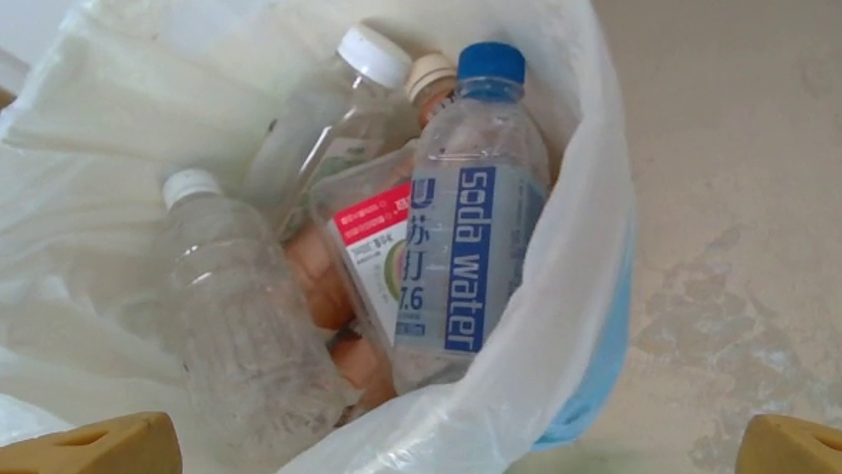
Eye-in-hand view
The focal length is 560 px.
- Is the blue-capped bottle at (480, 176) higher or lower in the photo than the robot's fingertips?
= higher
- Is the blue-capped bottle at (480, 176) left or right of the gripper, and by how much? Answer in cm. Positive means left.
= -0.8
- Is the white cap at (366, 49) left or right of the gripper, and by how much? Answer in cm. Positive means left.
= 5.0
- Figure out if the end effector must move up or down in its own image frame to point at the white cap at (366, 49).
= up
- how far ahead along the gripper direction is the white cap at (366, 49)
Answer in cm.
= 24.2
